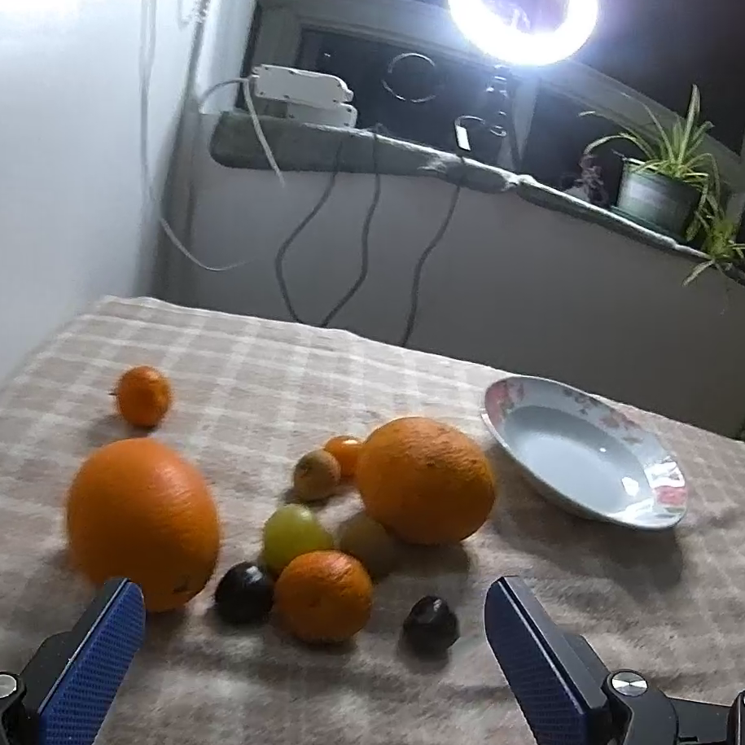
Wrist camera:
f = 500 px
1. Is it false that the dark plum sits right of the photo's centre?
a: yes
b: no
a
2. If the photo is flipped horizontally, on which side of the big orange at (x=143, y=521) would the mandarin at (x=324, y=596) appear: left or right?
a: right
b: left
b
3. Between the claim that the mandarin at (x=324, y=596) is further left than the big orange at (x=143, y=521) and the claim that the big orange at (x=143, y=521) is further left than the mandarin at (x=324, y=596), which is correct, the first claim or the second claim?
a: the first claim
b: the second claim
b
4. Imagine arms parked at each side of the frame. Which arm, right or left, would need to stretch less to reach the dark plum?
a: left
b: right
a
